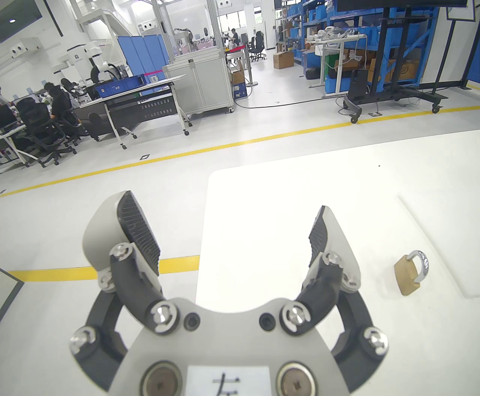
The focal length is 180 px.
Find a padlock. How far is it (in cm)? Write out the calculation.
Position in the image: (409, 279)
Endpoints: (404, 255), (419, 287)
Apparent size = √((419 - 404)² + (287 - 255)²) = 35 px
Actual size ≈ 4.2 cm
Depth = focal length × actual size / apparent size = 180 × 4.2 / 35 = 21.6 cm
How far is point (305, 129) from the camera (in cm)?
215.8
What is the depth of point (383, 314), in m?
0.216
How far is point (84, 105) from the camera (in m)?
2.454
